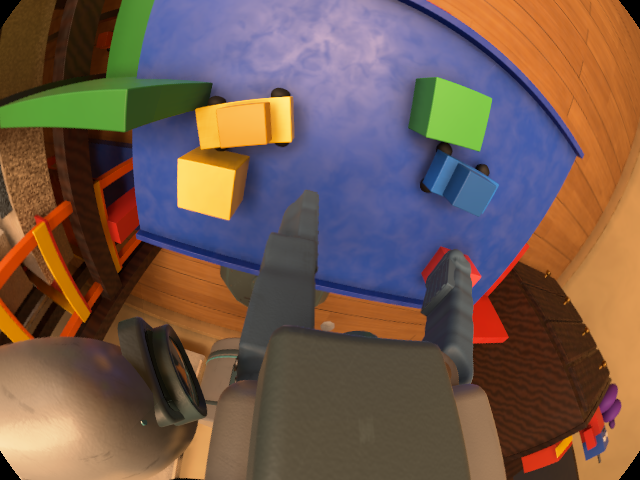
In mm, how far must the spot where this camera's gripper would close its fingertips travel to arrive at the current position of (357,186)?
232

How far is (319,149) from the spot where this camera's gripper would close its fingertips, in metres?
0.21

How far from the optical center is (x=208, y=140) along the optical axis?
267 millimetres

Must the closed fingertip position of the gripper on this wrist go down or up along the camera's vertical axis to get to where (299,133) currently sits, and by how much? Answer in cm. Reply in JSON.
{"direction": "up", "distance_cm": 13.9}

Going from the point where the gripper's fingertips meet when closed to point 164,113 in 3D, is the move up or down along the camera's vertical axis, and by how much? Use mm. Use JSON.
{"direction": "up", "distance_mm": 120}

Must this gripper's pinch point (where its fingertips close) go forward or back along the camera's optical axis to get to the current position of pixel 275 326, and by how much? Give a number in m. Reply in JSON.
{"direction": "back", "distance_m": 0.090}

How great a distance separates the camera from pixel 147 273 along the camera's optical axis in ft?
4.09

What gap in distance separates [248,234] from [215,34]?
0.35 metres

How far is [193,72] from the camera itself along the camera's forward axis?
24.5 cm

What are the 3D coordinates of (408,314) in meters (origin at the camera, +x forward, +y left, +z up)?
(1.427, -0.597, -0.503)

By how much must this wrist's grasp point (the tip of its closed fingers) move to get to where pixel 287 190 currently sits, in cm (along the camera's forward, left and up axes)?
(21.7, 4.8, 6.4)

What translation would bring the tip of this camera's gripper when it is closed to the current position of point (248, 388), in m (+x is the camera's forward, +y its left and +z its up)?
(-0.110, 0.010, -0.048)

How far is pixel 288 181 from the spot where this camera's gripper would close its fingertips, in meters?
0.23

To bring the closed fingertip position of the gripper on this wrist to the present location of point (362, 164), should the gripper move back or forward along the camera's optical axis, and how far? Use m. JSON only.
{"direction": "forward", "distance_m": 0.189}

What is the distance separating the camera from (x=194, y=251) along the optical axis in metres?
0.43

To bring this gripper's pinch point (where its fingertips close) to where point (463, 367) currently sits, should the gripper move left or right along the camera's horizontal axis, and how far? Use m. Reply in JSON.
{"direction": "right", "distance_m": 0.061}

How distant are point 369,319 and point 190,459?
4.948ft

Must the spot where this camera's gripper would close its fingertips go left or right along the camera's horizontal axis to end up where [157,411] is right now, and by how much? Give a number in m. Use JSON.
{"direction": "left", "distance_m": 0.022}

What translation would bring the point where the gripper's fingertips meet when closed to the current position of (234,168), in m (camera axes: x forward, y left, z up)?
(0.129, 0.108, 0.077)

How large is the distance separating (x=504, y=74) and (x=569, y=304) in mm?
1811
